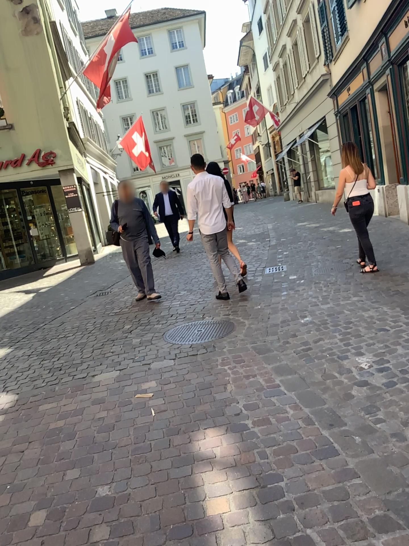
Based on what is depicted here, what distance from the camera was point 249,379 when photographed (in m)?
3.21

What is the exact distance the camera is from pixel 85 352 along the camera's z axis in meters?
4.38

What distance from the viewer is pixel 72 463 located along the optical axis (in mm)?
2486

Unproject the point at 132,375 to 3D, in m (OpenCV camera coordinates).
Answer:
(-0.58, 0.82, 3.60)

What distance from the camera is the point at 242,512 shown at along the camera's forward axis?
1.90m

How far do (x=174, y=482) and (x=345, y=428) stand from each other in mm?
934

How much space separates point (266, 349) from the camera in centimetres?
374

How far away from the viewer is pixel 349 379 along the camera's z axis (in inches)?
116

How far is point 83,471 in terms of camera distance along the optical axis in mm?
2387

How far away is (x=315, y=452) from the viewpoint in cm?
225

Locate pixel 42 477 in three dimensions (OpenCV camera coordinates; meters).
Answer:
(-0.85, 1.08, 2.39)

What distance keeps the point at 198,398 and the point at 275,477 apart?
0.99 metres

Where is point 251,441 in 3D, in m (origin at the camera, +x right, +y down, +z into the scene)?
(0.24, 0.90, 2.42)

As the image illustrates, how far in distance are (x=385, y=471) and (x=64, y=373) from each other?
2760 millimetres

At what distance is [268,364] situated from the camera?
3432 millimetres

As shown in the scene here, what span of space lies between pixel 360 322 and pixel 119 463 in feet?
7.84
